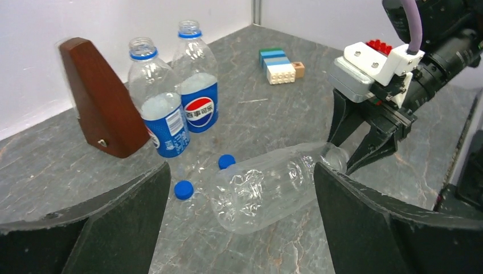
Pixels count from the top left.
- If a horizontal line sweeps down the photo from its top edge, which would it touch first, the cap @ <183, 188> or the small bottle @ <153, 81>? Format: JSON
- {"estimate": "the small bottle"}
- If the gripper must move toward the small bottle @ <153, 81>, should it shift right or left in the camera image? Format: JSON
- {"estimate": "left"}
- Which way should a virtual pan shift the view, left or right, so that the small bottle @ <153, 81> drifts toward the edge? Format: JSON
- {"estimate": "right"}
